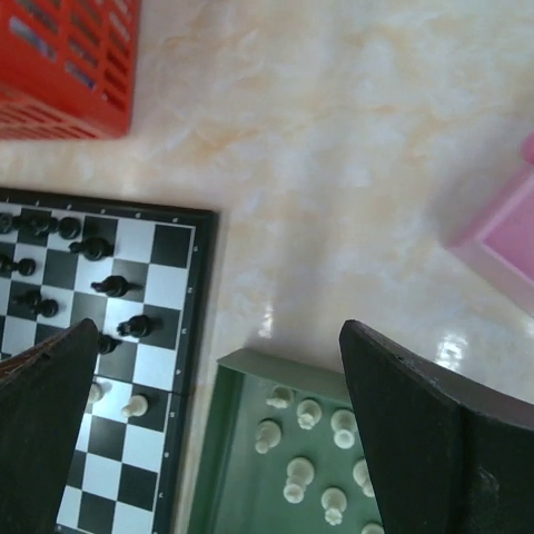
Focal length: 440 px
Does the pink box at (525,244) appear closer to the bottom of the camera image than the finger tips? No.
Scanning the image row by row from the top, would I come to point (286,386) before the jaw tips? No.
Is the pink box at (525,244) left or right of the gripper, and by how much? Best guess: 20.1 centimetres to the right.
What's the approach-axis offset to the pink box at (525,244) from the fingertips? Around 11.7 centimetres forward.
